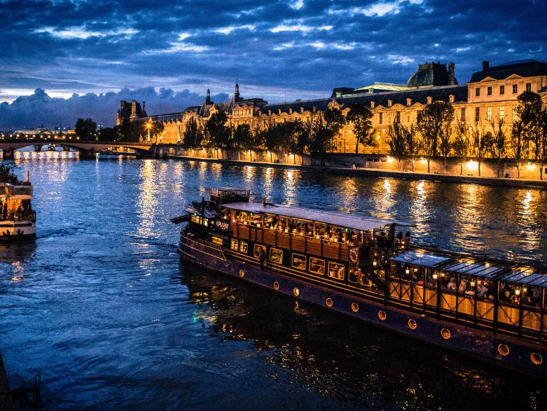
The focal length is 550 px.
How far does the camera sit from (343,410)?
59.9ft

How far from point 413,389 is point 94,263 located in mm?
23416

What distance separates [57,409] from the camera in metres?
17.5

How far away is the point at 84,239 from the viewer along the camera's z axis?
143 ft

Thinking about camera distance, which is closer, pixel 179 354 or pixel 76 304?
pixel 179 354

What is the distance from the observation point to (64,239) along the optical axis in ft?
143

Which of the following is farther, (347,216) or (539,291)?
(347,216)

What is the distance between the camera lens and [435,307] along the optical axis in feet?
74.2

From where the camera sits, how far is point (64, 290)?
29.7 m

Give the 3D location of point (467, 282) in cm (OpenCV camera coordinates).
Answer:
(777, 310, 2215)

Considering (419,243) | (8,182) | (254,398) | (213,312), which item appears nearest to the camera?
(254,398)

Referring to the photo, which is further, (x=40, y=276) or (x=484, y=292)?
(x=40, y=276)

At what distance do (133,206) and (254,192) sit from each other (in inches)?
750

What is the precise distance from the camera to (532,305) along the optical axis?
2048 centimetres

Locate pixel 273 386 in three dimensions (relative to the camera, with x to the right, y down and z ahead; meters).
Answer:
(0.00, 6.48, 19.65)

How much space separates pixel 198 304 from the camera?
92.5ft

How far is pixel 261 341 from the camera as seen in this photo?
2366 cm

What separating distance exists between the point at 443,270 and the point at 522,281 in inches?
119

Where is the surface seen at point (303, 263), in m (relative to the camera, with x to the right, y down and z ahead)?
(1.57, 3.00, 28.47)

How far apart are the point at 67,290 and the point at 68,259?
7746 millimetres

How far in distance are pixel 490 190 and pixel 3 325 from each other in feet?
232

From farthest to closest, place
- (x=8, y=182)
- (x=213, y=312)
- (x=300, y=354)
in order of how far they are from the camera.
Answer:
(x=8, y=182), (x=213, y=312), (x=300, y=354)

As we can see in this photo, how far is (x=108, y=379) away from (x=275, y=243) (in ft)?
41.8
